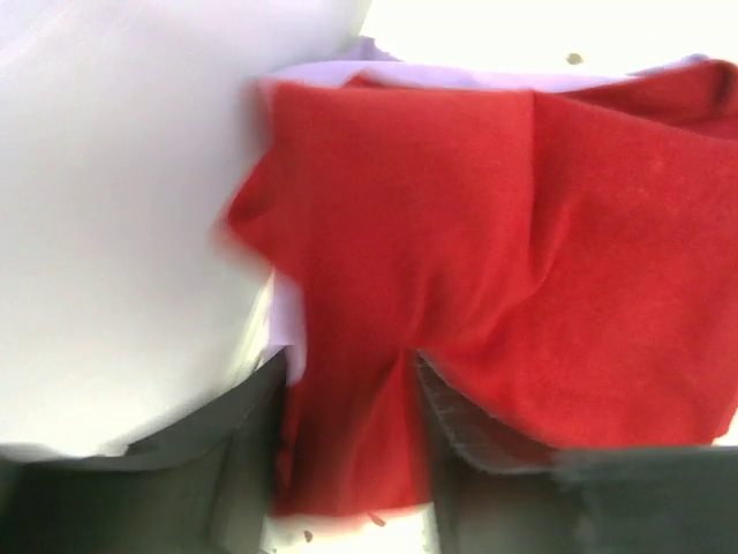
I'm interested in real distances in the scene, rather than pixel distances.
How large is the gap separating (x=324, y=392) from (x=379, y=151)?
0.274ft

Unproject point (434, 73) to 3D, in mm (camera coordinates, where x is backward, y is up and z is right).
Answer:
(-212, 98, 27)

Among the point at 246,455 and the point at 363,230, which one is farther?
the point at 363,230

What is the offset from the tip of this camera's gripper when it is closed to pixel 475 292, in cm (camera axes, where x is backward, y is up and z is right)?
(-3.2, 2.0, 4.8)

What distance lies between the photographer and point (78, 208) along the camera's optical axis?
0.504 ft

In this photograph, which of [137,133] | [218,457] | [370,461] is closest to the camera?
[218,457]

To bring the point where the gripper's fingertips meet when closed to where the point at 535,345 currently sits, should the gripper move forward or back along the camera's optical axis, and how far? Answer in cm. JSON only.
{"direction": "forward", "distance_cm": 6.7}

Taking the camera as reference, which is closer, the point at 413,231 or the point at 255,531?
the point at 255,531

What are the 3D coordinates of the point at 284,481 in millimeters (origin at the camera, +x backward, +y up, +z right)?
(-112, -50, -23)

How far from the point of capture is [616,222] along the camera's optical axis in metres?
0.199

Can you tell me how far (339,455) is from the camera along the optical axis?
0.422 ft

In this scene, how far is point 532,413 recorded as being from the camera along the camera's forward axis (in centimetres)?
22.6

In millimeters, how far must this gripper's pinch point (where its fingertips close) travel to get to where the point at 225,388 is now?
260

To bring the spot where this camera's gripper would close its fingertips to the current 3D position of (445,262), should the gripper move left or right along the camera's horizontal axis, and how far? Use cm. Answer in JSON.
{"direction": "right", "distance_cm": 3.4}

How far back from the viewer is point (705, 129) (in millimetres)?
201

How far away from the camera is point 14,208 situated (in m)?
0.133

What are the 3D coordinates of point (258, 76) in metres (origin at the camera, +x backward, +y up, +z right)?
(-0.207, 0.094, -0.054)

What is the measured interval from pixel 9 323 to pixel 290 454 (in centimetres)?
11.3

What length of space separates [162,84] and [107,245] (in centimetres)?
6.5

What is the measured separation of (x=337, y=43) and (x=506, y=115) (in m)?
0.120

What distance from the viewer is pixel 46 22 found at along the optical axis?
0.377 feet

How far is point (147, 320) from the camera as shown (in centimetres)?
23.0

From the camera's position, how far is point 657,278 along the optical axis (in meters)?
0.210

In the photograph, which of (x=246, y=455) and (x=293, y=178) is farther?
(x=293, y=178)

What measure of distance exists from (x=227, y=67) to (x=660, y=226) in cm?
19.9

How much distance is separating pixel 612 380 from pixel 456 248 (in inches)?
4.92

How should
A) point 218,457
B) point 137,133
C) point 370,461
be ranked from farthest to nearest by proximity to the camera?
1. point 137,133
2. point 370,461
3. point 218,457
